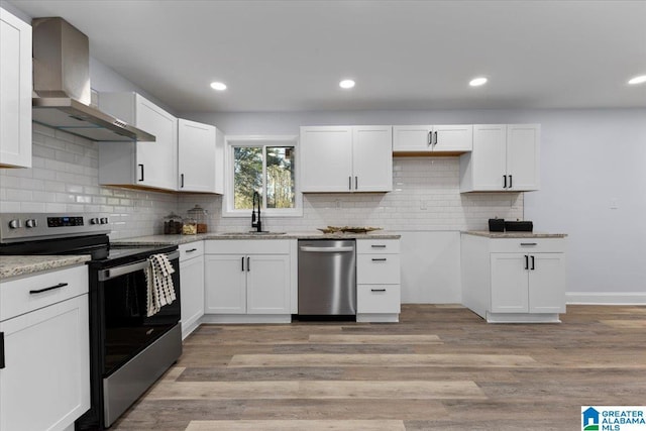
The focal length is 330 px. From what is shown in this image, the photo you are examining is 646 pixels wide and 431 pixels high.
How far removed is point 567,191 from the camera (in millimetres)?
4180

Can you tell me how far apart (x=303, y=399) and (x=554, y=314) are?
2931 mm

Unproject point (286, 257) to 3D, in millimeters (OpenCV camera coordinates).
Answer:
(-380, 438, 3449)

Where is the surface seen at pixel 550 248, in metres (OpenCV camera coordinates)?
(2.34, 0.34, 3.43)

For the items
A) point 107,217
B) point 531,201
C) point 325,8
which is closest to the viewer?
point 325,8

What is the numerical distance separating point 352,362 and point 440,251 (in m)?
2.16

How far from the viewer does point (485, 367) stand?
2441mm

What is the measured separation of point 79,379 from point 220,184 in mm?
2694

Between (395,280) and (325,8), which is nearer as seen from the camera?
(325,8)

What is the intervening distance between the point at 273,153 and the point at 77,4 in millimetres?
2444

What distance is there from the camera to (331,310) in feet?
11.4

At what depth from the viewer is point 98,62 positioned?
279 centimetres

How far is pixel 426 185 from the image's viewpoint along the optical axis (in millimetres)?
4184

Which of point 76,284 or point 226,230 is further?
point 226,230

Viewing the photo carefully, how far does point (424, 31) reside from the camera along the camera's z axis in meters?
2.40

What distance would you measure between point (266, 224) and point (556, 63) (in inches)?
132

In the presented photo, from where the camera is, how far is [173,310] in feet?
8.09

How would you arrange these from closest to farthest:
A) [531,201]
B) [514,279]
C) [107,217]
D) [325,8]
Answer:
1. [325,8]
2. [107,217]
3. [514,279]
4. [531,201]

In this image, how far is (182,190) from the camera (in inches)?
136

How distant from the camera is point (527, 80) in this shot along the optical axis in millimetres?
3287

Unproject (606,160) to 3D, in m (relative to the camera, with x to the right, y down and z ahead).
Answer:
(3.54, -0.68, 4.18)

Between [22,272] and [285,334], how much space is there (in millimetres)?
2213

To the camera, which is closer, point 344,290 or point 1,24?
point 1,24
